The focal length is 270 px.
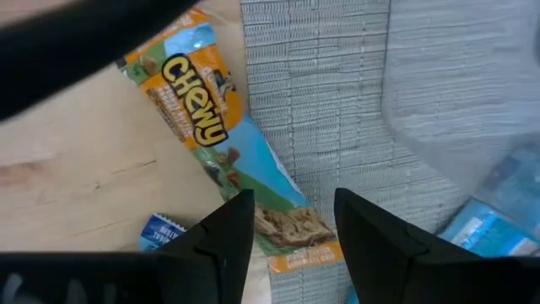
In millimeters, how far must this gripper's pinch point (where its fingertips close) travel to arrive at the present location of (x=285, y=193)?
16

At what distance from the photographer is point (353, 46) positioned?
4.99 inches

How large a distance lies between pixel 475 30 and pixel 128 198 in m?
0.191

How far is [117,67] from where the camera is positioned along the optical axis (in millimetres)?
109

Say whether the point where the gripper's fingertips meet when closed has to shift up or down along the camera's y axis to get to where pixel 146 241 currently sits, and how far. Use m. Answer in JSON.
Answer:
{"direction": "down", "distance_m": 0.025}

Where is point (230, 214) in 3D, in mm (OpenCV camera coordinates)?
(-12, 17, 81)

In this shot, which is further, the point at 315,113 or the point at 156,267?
the point at 315,113

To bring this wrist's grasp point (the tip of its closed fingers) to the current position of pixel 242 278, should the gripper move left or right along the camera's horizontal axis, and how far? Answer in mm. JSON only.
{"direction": "left", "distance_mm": 19}

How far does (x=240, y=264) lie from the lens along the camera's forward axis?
0.081m

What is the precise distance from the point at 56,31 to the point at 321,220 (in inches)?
5.26

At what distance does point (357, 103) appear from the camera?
137mm

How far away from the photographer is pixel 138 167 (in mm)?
130

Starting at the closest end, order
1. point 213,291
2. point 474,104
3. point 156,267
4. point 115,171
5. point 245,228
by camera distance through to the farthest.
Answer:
point 156,267
point 213,291
point 245,228
point 115,171
point 474,104

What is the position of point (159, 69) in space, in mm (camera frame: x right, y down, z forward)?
(-41, -31, 97)

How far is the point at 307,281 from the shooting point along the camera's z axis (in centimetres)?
17.5

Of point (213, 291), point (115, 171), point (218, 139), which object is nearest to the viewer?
point (213, 291)

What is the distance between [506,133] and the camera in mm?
160

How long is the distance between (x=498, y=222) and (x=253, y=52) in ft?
0.590

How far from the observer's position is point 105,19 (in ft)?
0.331

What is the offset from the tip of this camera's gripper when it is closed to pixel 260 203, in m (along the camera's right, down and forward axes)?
(-0.015, 0.002, 0.011)

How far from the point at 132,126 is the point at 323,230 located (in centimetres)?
10.2

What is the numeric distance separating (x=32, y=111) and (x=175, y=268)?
0.119 metres

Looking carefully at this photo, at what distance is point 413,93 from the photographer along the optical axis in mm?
141

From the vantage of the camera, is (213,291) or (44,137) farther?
(44,137)

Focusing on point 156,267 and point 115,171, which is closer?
point 156,267

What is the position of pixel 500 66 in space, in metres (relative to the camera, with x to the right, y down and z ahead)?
(0.121, -0.047, 0.144)

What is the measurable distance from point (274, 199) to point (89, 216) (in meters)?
0.093
